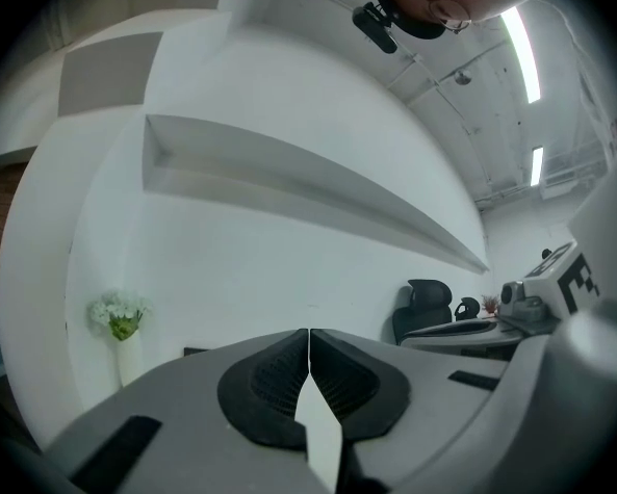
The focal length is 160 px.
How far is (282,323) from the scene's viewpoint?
1.427ft

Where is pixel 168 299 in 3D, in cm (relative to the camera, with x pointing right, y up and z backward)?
(-35.8, -13.1, -30.9)

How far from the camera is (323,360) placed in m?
0.09

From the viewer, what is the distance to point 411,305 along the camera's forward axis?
64.5 centimetres

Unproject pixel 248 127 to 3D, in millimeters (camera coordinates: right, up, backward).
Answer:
(-154, 309, -335)

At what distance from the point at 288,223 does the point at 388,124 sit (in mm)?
879

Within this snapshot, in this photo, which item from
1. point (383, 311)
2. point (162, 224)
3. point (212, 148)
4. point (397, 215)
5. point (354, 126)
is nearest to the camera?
point (162, 224)

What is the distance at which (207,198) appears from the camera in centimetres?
40.7

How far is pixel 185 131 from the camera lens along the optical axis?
11.92 inches

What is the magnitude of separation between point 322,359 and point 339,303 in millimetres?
486

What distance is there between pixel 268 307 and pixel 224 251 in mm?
204

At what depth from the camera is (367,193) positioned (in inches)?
23.51

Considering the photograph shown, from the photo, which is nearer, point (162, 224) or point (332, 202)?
point (162, 224)

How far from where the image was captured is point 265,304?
1.402 ft

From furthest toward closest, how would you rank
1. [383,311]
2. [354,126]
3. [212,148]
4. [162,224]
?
[383,311] → [354,126] → [212,148] → [162,224]

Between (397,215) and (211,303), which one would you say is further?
(397,215)

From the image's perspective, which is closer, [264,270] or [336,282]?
[264,270]

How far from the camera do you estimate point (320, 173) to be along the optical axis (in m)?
0.50

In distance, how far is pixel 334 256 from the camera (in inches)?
22.55

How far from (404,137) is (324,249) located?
0.94 m

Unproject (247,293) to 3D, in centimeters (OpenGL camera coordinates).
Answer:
(-17.1, -13.0, -41.0)

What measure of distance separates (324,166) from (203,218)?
0.40 meters

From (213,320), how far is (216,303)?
0.159 feet
